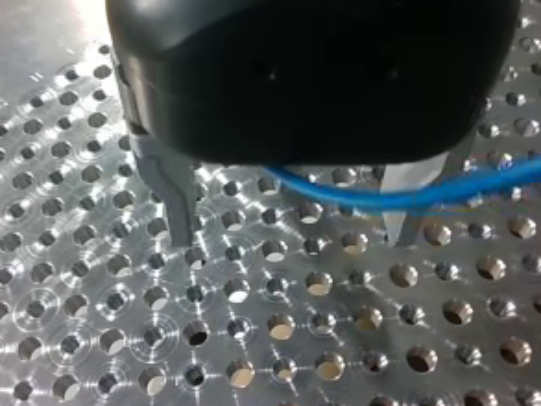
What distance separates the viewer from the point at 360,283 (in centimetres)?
19.2

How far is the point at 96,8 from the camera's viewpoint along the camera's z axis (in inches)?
10.93

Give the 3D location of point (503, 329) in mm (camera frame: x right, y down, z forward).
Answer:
(73, 40, 180)

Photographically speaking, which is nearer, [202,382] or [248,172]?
[202,382]

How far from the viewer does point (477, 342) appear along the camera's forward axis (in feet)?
0.585

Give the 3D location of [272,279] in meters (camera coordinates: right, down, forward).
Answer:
(0.001, 0.027, 0.195)

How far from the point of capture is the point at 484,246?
0.195 m

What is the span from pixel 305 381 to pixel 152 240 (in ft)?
0.248

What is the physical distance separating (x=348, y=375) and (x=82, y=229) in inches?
4.39

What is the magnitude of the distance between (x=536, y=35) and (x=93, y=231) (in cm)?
19.9

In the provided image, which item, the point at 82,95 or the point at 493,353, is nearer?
the point at 493,353

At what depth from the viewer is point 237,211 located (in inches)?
8.27

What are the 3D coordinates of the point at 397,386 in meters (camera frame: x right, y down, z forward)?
(0.039, 0.056, 0.173)

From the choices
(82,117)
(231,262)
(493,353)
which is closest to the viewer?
(493,353)

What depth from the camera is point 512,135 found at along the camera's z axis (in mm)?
218

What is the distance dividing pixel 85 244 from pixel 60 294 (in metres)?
0.021

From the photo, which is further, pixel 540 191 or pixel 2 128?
pixel 2 128

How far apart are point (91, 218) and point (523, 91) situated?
0.177 meters

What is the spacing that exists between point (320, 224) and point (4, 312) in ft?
0.384

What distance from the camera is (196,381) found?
0.180 metres

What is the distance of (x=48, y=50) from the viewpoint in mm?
265

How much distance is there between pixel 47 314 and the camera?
0.194m

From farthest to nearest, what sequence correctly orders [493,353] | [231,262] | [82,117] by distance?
[82,117] → [231,262] → [493,353]
